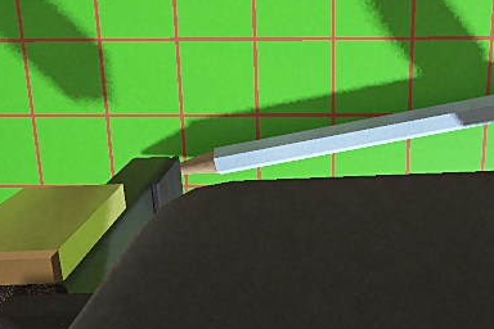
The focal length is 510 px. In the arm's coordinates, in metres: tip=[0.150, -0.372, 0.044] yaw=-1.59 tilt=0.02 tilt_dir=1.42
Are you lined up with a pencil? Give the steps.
Pencil: pixel (375, 131)
Spot straight below the gripper: (348, 153)
Error right in the image ≈ 0.009 m
Error up in the image ≈ 0.010 m
Image right, in the arm's axes = (cos(yaw), sin(yaw)) = (cos(-1.59), sin(-1.59)) = (-0.019, -1.000)
Image up, in the arm's axes = (-sin(yaw), cos(yaw)) = (1.000, -0.019)
Move = error right × image right + error up × image up = 0.009 × (-0.019, -1.000) + 0.010 × (1.000, -0.019) = (0.010, -0.009) m
New position = tip + move = (0.150, -0.372) + (0.010, -0.009) = (0.160, -0.381) m
Length of the move = √(0.010² + (-0.009)²) = 0.013 m
Lined up (within 0.02 m)? 0.013 < 0.02, so yes
